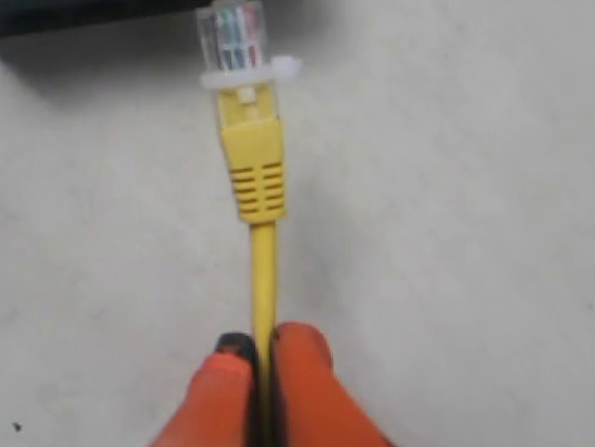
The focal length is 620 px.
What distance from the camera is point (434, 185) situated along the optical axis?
18.3cm

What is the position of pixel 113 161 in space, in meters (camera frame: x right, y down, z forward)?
(-0.046, -0.016, 0.154)

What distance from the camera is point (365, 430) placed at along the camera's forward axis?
8.2 centimetres

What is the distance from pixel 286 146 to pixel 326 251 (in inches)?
1.23

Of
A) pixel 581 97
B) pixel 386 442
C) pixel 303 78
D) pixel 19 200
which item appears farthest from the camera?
pixel 581 97

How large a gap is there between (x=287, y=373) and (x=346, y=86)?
0.323ft

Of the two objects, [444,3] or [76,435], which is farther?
[444,3]

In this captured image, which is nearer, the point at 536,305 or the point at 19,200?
the point at 19,200

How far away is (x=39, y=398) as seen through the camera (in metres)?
0.15

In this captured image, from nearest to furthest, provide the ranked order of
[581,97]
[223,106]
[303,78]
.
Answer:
[223,106]
[303,78]
[581,97]

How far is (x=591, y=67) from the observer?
7.77 inches

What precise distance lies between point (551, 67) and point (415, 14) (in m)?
0.05

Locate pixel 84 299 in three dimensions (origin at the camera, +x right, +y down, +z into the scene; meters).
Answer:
(-0.054, 0.019, 0.155)

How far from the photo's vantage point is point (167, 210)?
6.28 inches

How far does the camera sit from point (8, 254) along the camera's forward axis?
0.15m

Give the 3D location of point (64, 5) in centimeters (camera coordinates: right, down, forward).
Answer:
(-5.0, -4.6, 12.9)

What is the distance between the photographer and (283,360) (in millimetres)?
101

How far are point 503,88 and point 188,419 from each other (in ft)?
0.47

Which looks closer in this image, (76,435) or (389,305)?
(76,435)

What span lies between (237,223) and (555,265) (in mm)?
102

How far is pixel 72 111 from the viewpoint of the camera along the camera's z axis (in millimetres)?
150

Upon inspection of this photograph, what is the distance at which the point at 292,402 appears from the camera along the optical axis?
0.291ft
